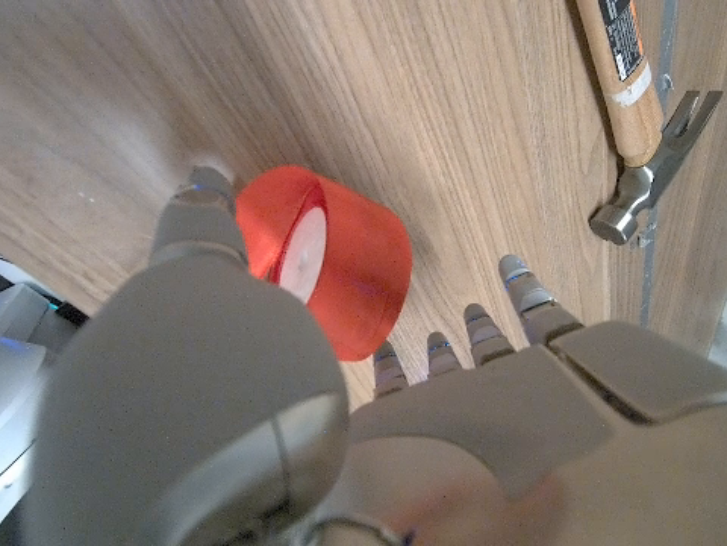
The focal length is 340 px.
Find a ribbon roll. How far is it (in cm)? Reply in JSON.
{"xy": [327, 241], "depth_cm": 14.1}
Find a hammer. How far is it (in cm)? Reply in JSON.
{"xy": [653, 149], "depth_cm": 29.2}
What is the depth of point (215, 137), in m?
0.166
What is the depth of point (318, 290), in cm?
14.3
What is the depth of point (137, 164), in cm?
15.6
